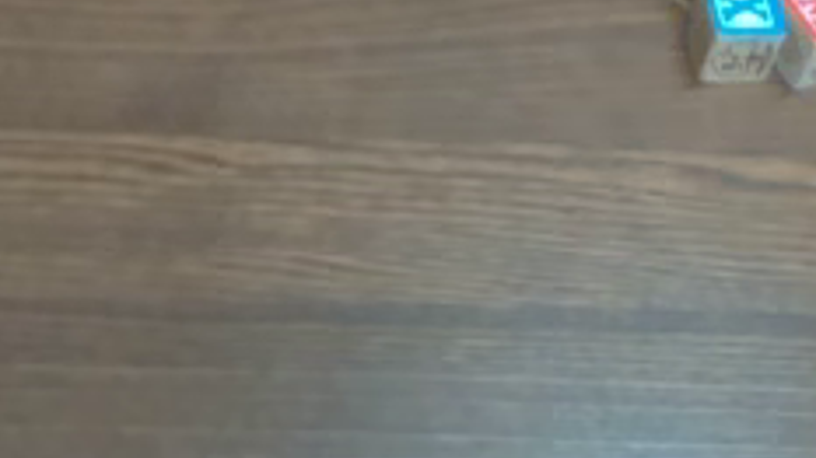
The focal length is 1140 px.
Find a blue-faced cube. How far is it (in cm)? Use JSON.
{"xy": [737, 29], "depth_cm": 45.4}
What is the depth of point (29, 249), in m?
0.397
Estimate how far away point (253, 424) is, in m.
0.379
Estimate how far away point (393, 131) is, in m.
0.443
